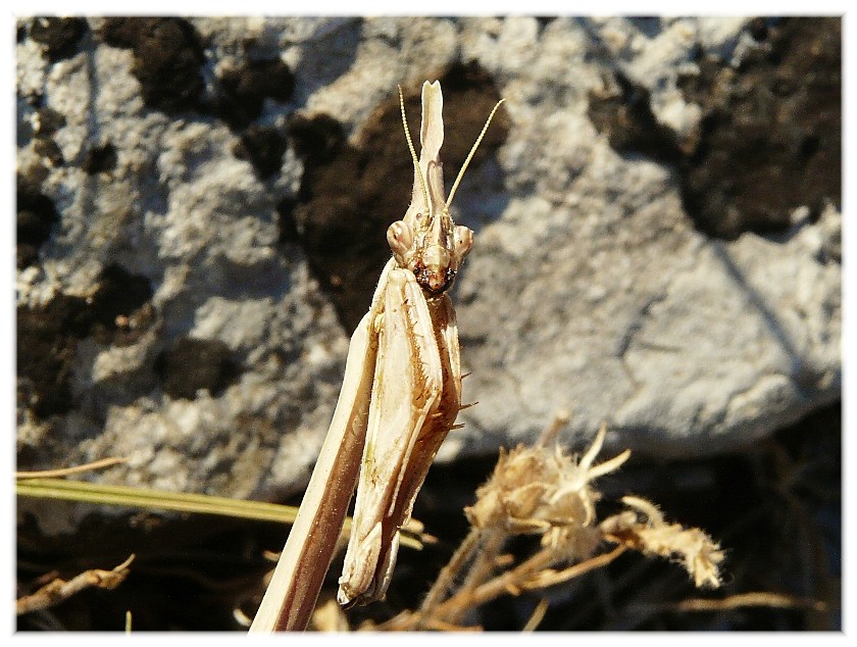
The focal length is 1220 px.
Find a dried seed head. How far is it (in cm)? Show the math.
Location: (541, 492)
Edges: (465, 510), (626, 457)
Size in the image = √((626 − 465)² + (510 − 457)²) = 169 px
Real size ≈ 1.4 cm
Depth = focal length × real size ÷ size in the image = 1220 × 1.4 ÷ 169 = 10.1 cm
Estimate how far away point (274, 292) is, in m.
0.112
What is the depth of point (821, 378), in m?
0.124
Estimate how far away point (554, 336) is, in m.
0.118
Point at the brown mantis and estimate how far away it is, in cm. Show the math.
Location: (385, 399)
Edges: (303, 628), (499, 105)
Size in the image = √((499 − 303)² + (628 − 105)²) = 559 px
Real size ≈ 3.6 cm
Depth = focal length × real size ÷ size in the image = 1220 × 3.6 ÷ 559 = 7.9 cm
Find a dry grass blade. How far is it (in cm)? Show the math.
Location: (178, 502)
Edges: (15, 484), (419, 533)
Size in the image = √((419 − 15)² + (533 − 484)²) = 407 px
Real size ≈ 3.5 cm
Depth = focal length × real size ÷ size in the image = 1220 × 3.5 ÷ 407 = 10.5 cm
